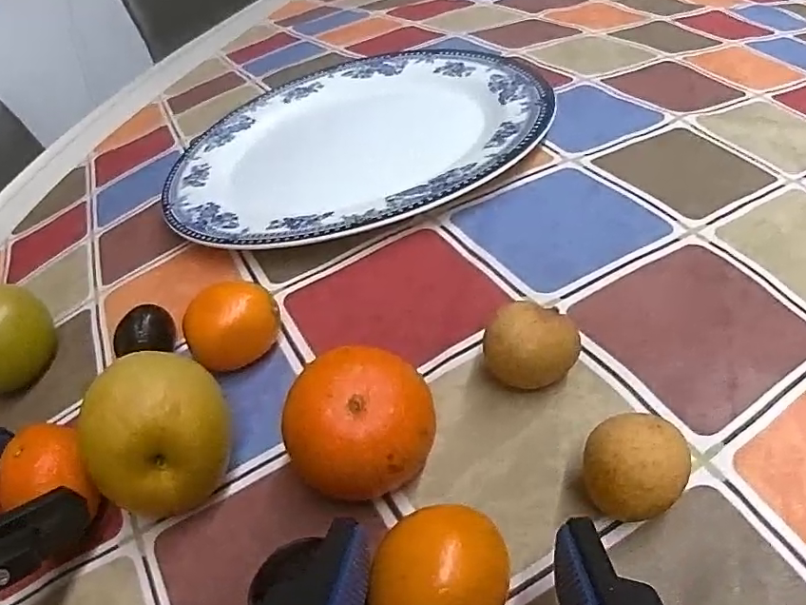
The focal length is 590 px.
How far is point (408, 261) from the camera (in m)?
0.227
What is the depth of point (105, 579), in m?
0.152
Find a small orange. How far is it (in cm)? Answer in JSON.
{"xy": [439, 577], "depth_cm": 11.4}
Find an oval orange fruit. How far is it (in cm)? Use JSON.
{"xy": [43, 458], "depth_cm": 14.9}
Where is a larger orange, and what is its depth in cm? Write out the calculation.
Location: (359, 414)
Edge pixels: (358, 345), (358, 499)
Span in the image = 499 - 345 = 154 px
Real span ≈ 4.0 cm
Distance = focal length × real span / span in the image = 590 × 4.0 / 154 = 15.3 cm
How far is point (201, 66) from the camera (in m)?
0.505
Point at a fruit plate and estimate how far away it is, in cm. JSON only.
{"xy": [381, 140], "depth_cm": 29.6}
